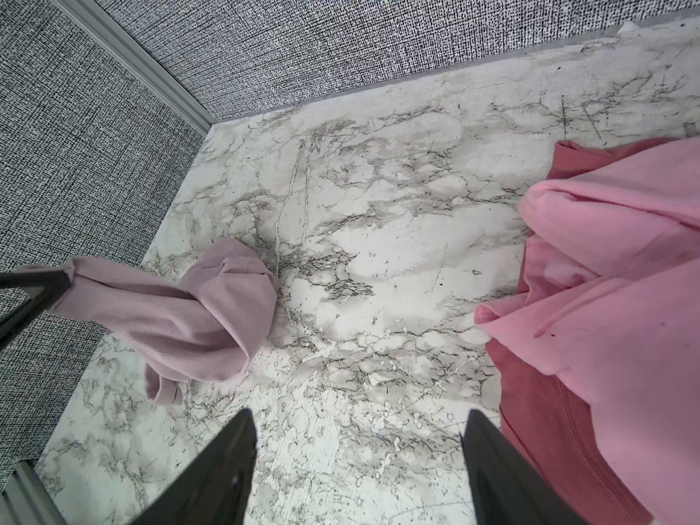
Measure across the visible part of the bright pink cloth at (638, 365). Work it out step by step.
Actual size ~ 20.7 cm
Endpoints: (638, 153), (638, 499)
Size in the image = 499 - 153 = 346 px
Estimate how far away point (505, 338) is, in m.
0.217
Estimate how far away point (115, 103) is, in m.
0.619
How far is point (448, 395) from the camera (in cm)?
26.7
